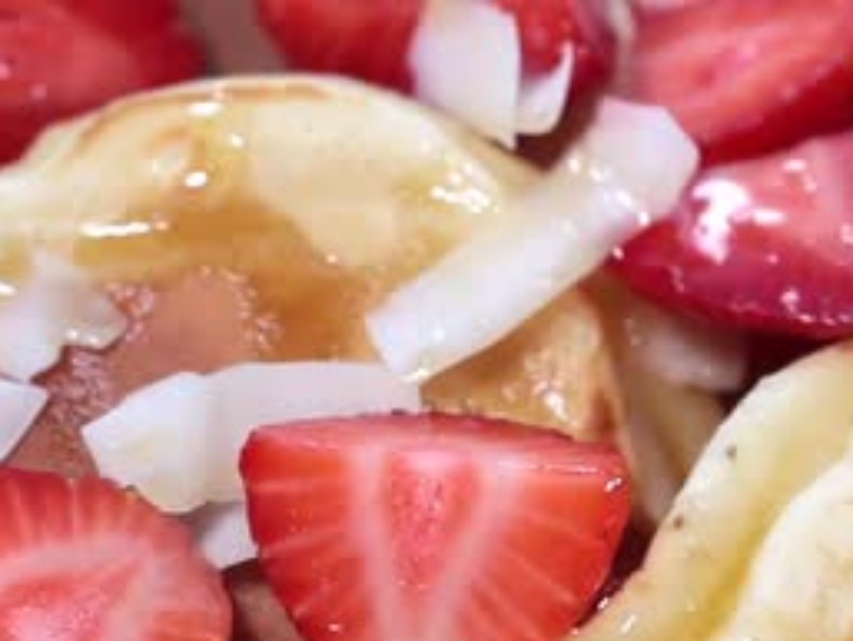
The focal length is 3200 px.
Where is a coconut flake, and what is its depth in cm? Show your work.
Location: (539, 240)
Edge pixels: (386, 363), (678, 127)
Apparent size = √((678 − 386)² + (363 − 127)²) = 375 px
Physical size ≈ 3.1 cm
Distance = focal length × physical size ÷ apparent size = 3200 × 3.1 ÷ 375 = 26.5 cm
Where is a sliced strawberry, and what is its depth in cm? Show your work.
Location: (433, 552)
Edge pixels: (257, 539), (609, 562)
Apparent size = √((609 − 257)² + (562 − 539)²) = 353 px
Physical size ≈ 2.6 cm
Distance = focal length × physical size ÷ apparent size = 3200 × 2.6 ÷ 353 = 23.6 cm
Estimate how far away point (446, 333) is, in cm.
25.9
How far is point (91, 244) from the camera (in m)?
0.266
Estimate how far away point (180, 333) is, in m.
0.261
